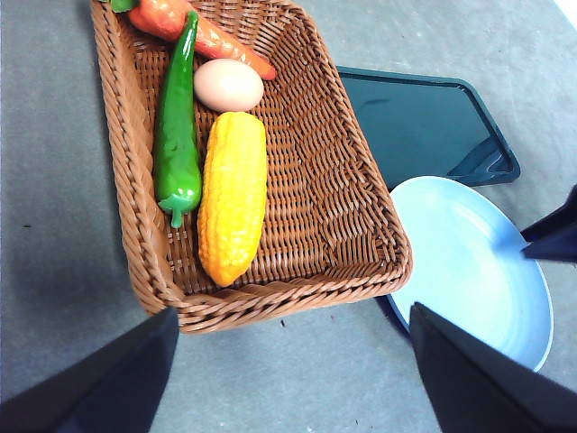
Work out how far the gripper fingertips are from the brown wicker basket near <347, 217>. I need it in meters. 0.221
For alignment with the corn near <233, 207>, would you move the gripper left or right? left
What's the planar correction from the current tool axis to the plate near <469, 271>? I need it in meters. right: 0.174, down: 0.126
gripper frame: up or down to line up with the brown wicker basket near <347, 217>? down
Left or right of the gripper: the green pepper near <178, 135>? left
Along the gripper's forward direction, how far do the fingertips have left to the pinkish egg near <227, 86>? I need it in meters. 0.248
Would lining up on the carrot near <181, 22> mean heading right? no
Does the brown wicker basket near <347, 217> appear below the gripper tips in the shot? no
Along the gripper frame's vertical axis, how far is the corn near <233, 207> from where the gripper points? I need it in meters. down: 0.020
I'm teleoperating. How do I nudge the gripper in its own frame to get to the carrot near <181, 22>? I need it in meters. left: 0.092, up: 0.102, forward: 0.260
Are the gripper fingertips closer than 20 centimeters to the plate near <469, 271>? no
